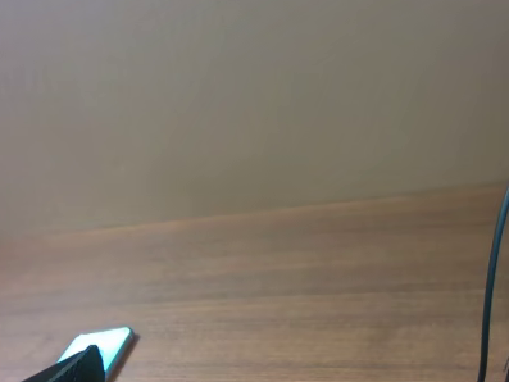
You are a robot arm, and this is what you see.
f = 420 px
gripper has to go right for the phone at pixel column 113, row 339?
no
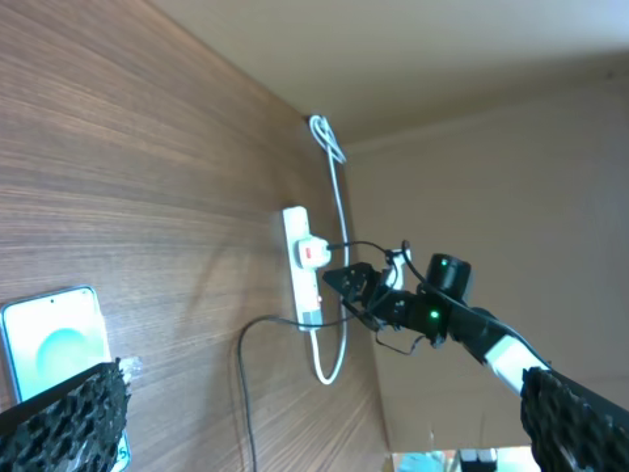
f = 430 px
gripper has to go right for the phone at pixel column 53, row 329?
no
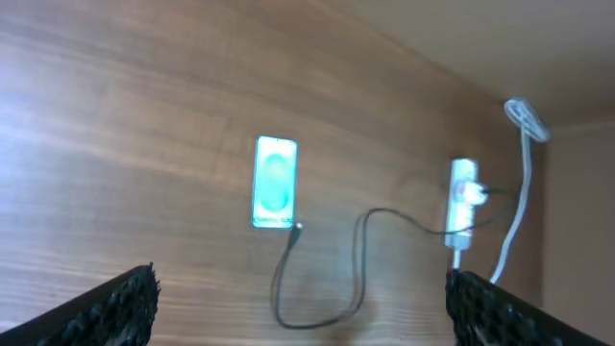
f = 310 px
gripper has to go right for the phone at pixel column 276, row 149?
no
